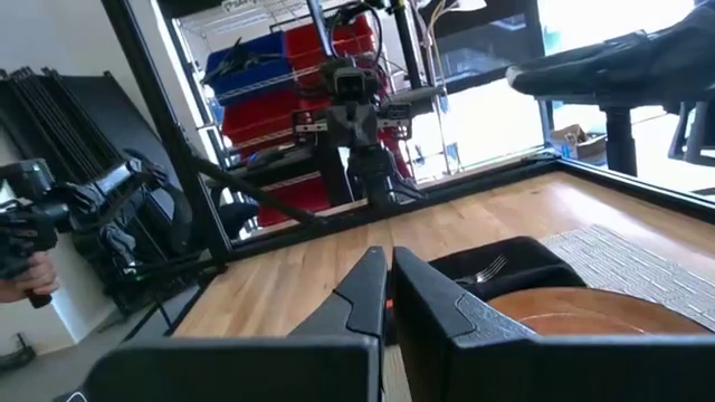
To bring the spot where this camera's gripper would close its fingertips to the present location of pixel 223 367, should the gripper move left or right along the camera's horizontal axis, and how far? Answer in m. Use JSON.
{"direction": "left", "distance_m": 0.023}

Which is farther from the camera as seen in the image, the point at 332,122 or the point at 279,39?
the point at 279,39

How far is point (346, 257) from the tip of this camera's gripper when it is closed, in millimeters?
526

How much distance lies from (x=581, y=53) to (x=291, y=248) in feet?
3.92

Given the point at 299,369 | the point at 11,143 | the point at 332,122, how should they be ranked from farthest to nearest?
the point at 11,143
the point at 332,122
the point at 299,369

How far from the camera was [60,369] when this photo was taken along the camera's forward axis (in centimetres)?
217.1

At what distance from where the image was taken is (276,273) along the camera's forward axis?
2.137 feet

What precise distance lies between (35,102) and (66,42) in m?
0.65

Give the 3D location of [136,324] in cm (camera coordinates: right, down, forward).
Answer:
(-152.1, 84.2, 246.2)

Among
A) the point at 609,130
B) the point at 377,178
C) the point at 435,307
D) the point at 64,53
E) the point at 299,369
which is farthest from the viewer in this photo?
the point at 64,53

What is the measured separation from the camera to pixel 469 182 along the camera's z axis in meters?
0.77

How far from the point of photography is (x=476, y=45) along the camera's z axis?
349.1cm

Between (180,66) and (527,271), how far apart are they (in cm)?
331.4

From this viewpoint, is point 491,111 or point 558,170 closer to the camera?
point 558,170

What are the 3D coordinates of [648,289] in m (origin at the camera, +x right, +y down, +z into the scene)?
(0.284, 0.087, 0.352)

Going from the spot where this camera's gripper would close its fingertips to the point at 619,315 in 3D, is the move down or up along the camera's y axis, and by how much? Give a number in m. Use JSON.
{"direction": "down", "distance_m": 0.081}

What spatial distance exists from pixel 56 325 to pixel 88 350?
1.081ft

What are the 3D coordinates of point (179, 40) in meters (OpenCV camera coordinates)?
(-1.547, -1.385, 3.098)

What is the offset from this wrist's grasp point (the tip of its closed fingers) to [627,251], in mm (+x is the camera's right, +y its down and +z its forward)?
(303, 40, 310)

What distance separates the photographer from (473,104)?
379.9 centimetres

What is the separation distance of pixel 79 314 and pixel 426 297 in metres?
3.23

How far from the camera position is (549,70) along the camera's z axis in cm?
129.6

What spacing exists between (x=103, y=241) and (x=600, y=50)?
1.48m

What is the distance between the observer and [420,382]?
0.08m

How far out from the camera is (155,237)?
8.279 ft

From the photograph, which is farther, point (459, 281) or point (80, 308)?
point (80, 308)

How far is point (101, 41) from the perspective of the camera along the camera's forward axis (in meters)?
2.85
